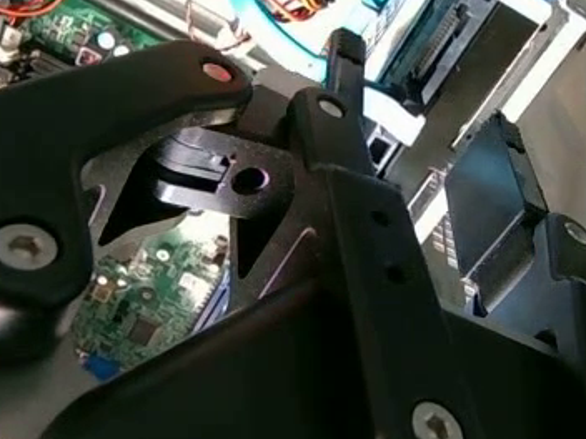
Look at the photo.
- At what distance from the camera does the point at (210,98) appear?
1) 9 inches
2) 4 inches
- 2
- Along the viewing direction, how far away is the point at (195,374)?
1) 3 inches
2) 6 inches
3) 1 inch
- 1
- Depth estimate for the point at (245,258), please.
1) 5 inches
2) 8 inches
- 1
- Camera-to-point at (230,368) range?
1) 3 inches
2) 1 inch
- 1
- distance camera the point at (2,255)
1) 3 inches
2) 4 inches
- 1
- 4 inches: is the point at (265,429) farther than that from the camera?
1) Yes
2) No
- 2
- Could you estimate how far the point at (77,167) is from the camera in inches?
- 3 inches.
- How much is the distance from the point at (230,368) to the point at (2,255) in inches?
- 1 inch.
